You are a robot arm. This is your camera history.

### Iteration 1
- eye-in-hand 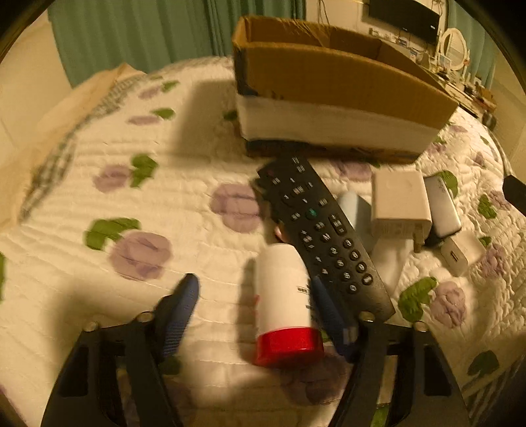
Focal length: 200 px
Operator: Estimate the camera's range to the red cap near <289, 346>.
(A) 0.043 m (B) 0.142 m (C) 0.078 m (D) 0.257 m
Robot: C
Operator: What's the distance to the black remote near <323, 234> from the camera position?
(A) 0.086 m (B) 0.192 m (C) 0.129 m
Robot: C
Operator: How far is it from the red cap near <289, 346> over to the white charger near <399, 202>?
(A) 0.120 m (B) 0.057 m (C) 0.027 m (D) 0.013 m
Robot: A

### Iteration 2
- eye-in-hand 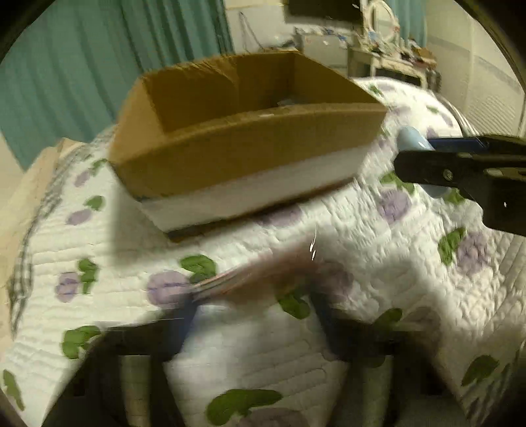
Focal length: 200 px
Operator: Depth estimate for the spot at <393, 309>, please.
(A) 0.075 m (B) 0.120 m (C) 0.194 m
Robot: B
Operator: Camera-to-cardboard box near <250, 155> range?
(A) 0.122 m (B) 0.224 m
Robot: A
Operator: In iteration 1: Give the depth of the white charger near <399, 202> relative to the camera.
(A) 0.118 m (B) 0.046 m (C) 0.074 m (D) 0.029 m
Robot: A
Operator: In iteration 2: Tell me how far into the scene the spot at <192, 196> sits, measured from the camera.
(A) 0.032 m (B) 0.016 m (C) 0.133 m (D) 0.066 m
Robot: C
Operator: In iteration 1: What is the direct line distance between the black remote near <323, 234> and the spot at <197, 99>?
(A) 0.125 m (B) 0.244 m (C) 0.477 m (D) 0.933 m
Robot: B
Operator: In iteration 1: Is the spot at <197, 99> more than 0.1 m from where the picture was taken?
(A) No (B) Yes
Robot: B
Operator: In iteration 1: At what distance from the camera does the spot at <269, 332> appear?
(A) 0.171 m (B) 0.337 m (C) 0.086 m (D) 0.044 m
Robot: C
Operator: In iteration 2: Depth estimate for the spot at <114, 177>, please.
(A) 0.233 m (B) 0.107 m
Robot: A
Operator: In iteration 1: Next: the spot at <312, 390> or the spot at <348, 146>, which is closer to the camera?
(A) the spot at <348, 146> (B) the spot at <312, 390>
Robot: B
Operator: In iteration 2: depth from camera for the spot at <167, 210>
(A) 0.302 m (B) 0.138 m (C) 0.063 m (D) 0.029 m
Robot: B
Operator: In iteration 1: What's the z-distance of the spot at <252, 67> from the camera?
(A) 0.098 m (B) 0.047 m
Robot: A
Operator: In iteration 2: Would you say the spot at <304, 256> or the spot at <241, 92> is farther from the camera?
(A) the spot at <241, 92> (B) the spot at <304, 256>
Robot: A
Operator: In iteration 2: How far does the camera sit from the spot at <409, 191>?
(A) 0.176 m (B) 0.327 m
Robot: A
